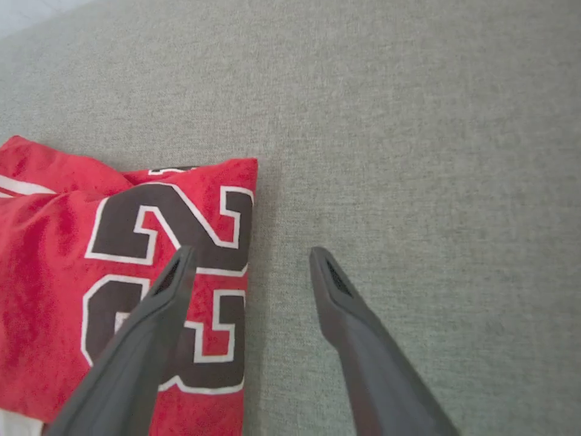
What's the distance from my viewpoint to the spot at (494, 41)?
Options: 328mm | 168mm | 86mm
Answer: 168mm
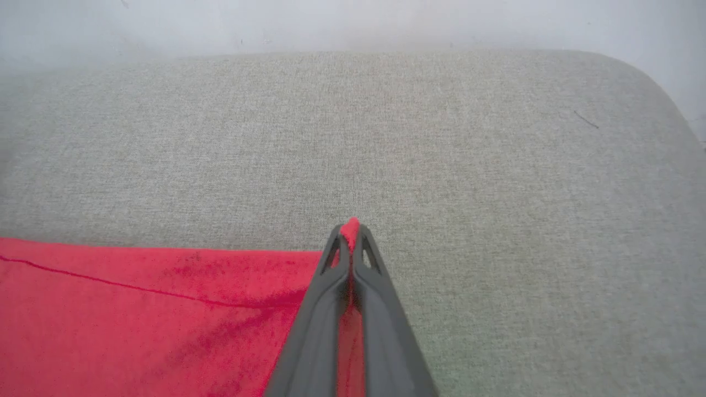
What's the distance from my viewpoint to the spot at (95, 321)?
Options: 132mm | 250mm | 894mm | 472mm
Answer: 132mm
